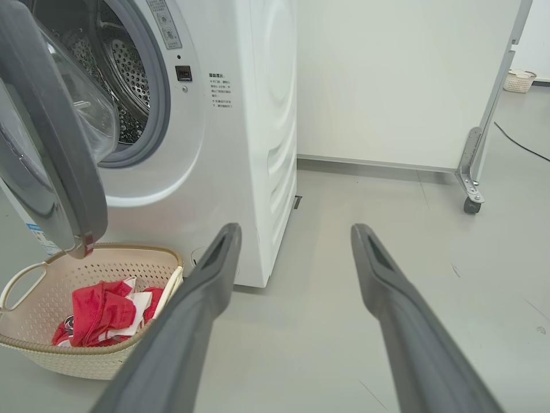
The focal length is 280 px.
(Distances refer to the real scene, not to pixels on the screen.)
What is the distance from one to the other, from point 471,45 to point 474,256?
60.4 centimetres

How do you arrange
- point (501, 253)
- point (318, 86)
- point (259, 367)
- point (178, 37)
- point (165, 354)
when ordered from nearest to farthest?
point (165, 354), point (178, 37), point (259, 367), point (501, 253), point (318, 86)

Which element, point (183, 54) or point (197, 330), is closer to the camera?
point (197, 330)

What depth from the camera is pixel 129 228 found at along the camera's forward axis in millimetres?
570

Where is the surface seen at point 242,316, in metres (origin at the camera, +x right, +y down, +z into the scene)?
(-0.069, 0.231, 0.575)

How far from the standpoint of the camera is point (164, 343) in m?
0.061

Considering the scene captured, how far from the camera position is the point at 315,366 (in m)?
0.475

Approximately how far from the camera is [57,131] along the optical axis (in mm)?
252

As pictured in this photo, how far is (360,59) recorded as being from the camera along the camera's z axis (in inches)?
35.32

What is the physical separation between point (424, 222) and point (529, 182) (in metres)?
0.545

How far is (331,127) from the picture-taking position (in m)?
1.027

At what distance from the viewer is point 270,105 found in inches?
20.65

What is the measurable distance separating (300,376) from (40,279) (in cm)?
51.2

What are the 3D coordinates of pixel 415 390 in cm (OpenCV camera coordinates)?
(2.9, 3.9, 5.4)

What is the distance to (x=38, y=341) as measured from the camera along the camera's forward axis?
481mm

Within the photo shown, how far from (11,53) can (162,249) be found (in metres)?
0.389

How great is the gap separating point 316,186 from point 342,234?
11.90 inches

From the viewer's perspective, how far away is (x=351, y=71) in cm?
92.1

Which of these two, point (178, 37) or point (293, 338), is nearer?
point (178, 37)

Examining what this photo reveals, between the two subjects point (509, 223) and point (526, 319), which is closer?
point (526, 319)

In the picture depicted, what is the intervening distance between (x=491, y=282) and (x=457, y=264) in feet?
0.265

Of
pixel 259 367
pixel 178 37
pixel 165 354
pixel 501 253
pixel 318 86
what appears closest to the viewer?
pixel 165 354

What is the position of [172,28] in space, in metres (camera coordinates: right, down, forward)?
(-0.135, -0.233, 0.384)
